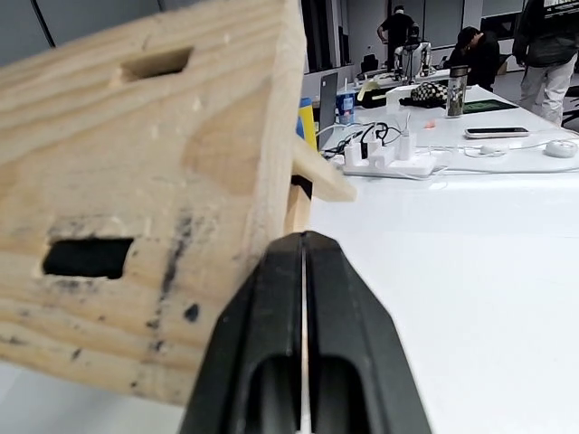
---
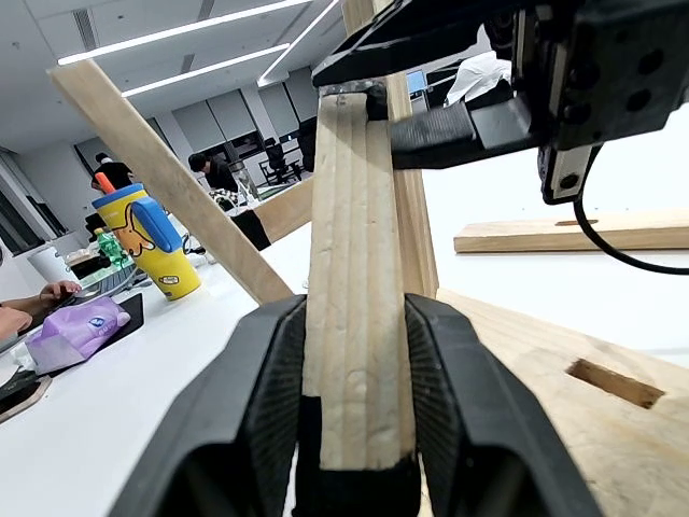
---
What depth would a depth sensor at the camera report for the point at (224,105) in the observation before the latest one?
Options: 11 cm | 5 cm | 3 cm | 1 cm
11 cm
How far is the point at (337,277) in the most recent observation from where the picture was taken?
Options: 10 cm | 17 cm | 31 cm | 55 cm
10 cm
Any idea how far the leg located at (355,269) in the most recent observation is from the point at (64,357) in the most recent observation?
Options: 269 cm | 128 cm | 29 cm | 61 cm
61 cm
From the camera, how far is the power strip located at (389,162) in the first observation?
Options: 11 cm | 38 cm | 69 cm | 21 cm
69 cm
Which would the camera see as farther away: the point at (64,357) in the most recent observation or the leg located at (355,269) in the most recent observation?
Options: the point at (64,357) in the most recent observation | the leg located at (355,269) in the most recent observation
the point at (64,357) in the most recent observation
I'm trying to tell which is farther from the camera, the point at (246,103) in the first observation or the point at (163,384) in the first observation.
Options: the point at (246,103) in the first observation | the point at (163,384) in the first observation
the point at (246,103) in the first observation
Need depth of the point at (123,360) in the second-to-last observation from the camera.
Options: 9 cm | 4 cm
9 cm
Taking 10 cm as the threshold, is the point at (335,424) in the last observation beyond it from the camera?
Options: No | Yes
No
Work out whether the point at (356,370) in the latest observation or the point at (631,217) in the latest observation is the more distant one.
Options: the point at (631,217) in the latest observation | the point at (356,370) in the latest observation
the point at (631,217) in the latest observation
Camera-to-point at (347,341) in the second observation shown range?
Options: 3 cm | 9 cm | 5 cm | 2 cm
9 cm
